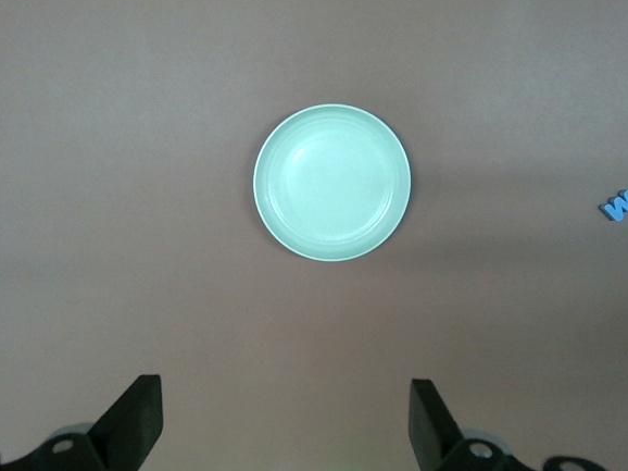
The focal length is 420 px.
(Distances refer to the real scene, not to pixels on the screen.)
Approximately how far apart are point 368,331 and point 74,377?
0.441 m

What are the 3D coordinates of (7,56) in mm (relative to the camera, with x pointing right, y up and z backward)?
(-380, 222, -519)

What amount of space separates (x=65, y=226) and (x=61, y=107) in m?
0.156

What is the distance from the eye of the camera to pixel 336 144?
1.784ft

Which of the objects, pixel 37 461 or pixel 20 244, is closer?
pixel 37 461

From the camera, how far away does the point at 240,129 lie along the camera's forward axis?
1.778 ft

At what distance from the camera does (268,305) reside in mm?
595

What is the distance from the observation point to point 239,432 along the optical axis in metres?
0.641

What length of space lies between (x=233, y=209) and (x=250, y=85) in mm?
160

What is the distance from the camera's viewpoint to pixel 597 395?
63.3 centimetres

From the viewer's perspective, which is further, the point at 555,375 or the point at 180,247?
the point at 555,375

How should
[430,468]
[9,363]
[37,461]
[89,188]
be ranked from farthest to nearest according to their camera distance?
[9,363], [89,188], [430,468], [37,461]

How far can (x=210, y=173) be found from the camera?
0.553 meters

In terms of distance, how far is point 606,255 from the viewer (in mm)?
585

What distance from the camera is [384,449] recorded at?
0.650 meters

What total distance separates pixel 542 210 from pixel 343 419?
0.416 metres

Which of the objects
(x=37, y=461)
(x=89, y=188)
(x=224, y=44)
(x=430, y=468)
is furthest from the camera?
(x=89, y=188)

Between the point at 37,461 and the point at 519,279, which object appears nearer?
the point at 37,461

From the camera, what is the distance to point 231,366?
2.021ft

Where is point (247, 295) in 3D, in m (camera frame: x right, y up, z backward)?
(-0.094, -0.084, -0.592)

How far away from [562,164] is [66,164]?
2.145 ft

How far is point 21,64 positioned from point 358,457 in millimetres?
720

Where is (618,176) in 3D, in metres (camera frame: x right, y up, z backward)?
(0.408, 0.079, -0.561)
